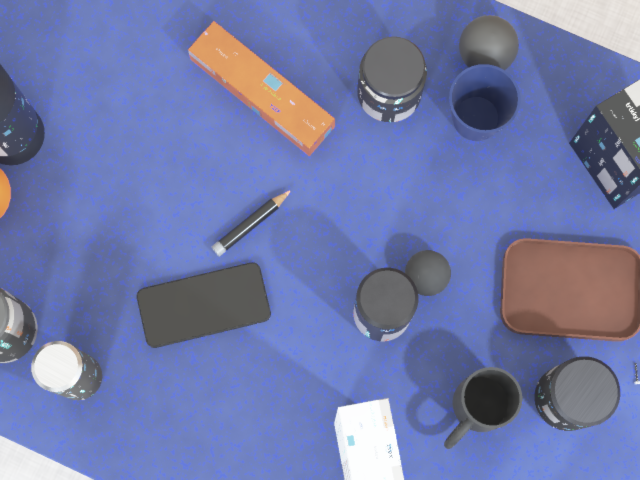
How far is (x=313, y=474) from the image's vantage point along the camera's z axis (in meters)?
1.434

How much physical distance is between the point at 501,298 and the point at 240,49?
1.374 feet

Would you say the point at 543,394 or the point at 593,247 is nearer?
the point at 543,394

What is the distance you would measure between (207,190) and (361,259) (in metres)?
0.198

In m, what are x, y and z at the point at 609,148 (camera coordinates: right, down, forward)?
(0.316, -0.100, 1.394)

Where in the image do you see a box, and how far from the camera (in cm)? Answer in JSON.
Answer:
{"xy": [261, 88], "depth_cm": 148.2}

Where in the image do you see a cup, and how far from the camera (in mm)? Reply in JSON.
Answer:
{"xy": [483, 101], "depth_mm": 1514}

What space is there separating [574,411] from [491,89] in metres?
0.392

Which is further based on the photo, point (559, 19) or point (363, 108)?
point (559, 19)

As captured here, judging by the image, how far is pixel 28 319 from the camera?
141.5cm

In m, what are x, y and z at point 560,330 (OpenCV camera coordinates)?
(0.276, 0.104, 1.463)

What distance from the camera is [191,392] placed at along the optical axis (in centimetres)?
145.1

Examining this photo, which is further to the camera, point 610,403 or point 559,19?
point 559,19

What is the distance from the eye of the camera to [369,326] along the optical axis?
137.0 centimetres

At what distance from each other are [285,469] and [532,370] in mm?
302

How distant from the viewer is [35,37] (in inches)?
60.33

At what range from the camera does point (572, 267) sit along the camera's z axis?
1.477 metres

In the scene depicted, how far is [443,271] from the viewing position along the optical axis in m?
1.431

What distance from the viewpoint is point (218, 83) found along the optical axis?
152.2cm
